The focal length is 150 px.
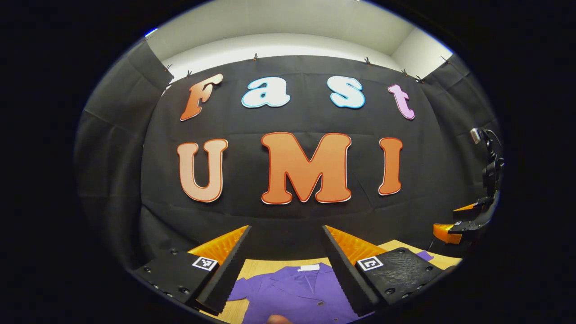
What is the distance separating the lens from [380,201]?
0.399 m

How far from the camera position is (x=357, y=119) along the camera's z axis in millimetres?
406

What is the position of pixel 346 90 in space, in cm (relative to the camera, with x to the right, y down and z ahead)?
(20.4, -29.8, 41.1)

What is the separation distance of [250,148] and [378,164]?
407 millimetres

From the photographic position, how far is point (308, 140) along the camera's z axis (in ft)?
1.341

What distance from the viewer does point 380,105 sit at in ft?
1.341

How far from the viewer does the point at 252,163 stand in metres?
0.411

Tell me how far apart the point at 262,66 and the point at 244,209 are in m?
0.587

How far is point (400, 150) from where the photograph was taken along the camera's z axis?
400 mm

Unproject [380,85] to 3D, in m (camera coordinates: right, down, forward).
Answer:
(0.379, -0.369, 0.411)

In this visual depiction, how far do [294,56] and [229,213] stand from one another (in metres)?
0.701

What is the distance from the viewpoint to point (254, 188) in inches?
16.06

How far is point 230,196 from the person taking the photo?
407mm

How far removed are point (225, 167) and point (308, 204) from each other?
0.279 m

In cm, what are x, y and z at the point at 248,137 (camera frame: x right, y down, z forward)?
(-11.9, -9.3, 41.2)

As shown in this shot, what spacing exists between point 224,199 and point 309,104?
429mm

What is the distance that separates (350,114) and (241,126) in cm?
34.7

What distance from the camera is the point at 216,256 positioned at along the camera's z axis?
0.074 metres
